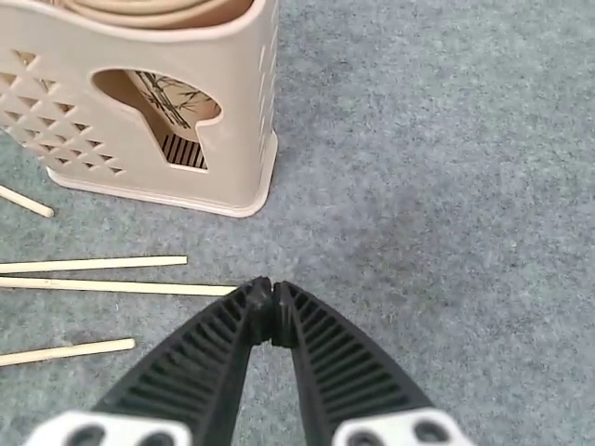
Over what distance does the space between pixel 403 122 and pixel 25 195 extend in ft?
0.85

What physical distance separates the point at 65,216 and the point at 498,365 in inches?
11.10

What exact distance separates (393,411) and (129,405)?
5.1cm

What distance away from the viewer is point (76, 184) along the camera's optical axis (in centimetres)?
26.6

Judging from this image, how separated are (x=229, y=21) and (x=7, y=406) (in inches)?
9.17

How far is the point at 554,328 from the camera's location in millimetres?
263

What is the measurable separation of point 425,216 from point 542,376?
119mm

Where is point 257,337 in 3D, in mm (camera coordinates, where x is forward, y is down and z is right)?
(120, 33, -14)

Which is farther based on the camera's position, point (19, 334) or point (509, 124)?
point (509, 124)

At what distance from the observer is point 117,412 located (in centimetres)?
7.8

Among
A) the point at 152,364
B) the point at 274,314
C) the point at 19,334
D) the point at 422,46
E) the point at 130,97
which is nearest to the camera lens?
the point at 152,364

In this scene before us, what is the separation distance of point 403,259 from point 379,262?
1.6cm

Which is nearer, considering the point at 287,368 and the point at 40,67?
the point at 40,67

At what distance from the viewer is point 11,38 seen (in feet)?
0.46

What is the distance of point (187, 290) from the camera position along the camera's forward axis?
0.25m

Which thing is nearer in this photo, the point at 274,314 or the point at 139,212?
the point at 274,314

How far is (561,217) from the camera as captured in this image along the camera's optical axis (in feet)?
0.95

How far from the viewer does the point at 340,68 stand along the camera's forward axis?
31.9cm

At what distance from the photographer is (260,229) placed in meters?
0.27

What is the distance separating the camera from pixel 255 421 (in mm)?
233

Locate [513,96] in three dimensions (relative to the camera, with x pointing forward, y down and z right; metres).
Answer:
(0.323, -0.098, 0.159)

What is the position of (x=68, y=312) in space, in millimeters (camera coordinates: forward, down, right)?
(245, 52, -139)

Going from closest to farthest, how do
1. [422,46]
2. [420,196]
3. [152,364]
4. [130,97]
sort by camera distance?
[152,364] → [130,97] → [420,196] → [422,46]
